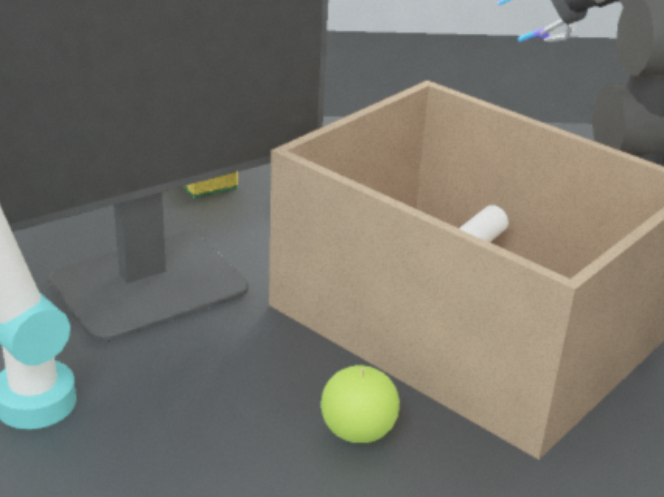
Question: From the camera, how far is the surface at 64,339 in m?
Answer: Its depth is about 1.07 m.

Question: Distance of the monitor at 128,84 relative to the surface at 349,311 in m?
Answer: Somewhere around 0.36 m.

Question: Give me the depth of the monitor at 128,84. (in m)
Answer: Looks like 1.17 m.

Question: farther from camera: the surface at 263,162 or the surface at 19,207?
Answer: The surface at 263,162 is deeper.

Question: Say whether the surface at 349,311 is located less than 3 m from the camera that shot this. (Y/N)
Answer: Y

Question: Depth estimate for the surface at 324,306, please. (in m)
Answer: The camera is 1.24 m from the surface at 324,306.

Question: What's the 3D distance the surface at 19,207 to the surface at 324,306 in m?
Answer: ~0.37 m

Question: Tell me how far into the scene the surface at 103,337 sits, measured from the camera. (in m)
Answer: Somewhere near 1.23 m.

